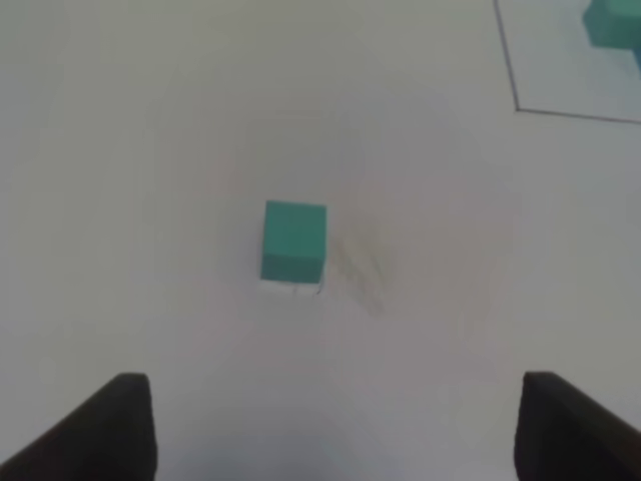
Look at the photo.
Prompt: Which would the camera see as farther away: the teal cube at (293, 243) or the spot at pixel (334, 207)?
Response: The spot at pixel (334, 207).

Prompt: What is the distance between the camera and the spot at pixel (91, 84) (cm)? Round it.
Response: About 49 cm.

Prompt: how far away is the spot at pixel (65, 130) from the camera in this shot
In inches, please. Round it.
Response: About 18 in.

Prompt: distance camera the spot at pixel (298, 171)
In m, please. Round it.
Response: About 0.47 m.

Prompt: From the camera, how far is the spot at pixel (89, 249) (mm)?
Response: About 416 mm.

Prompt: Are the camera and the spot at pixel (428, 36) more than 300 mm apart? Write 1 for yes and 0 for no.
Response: 1

